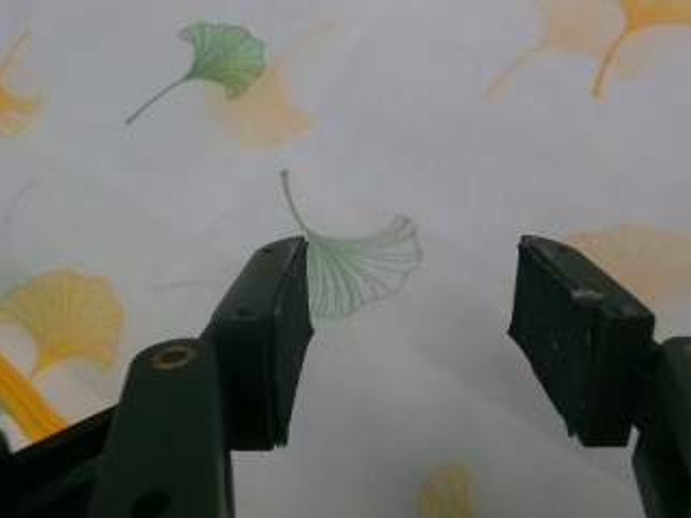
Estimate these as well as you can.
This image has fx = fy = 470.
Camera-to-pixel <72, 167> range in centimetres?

The image puts pixel <72, 167> at a depth of 19.8 cm.

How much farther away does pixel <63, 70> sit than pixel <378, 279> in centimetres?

From the viewpoint, pixel <63, 70> is farther than pixel <378, 279> by approximately 8.1 cm.

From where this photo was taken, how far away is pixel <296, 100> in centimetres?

Looking through the camera, pixel <296, 100> is about 18.4 cm away.

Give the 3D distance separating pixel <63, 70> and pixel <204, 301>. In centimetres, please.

In the real scene, pixel <63, 70> and pixel <204, 301> are separated by 14.8 cm, point to point.

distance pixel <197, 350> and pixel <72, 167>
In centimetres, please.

The Euclidean distance from pixel <197, 350> to pixel <72, 167> measures 16.1 cm.

